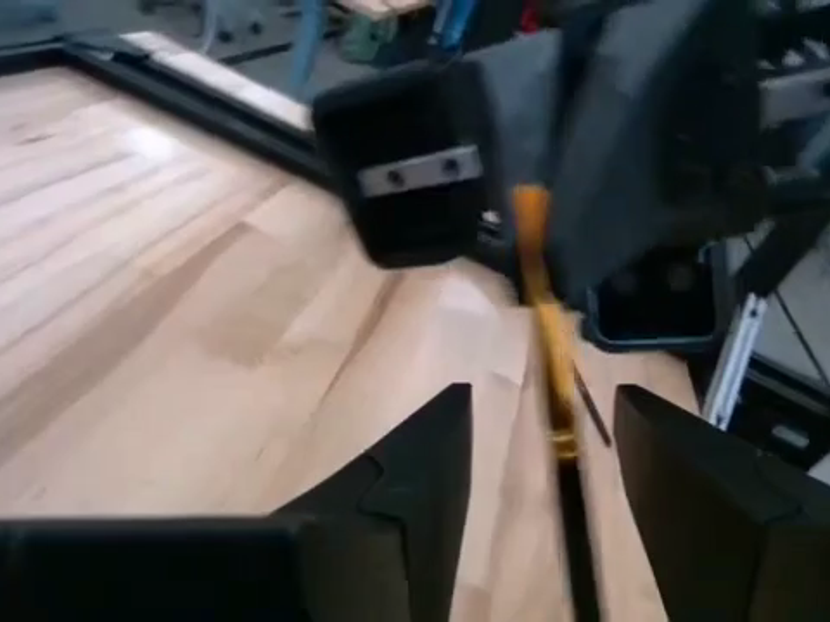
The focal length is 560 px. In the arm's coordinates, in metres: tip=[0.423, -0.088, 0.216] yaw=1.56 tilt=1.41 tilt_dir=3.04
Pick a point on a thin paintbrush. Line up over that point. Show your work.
Thin paintbrush: pixel (547, 329)
Going straight down, the gripper lands: below the image
Error right in the image: about -0.012 m
Error up in the image: about -0.006 m (as if seen from straight overhead; perspective puts the point's pixel above the landing spot)
Image right, in the arm's axes = (cos(yaw), sin(yaw)) = (cos(1.56), sin(1.56)) = (0.011, 1.000)
Image up, in the arm's axes = (-sin(yaw), cos(yaw)) = (-1.000, 0.011)
Move = error right * image right + error up * image up = -0.012 * (0.011, 1.000) + (-0.006) * (-1.000, 0.011) = (0.006, -0.012) m
Target = tip + move = (0.423, -0.088) + (0.006, -0.012) = (0.429, -0.100) m
Distance to move = sqrt(0.006^2 + (-0.012)^2) = 0.013 m
Lined up to begin with (within 0.02 m)? 0.013 < 0.02, so yes
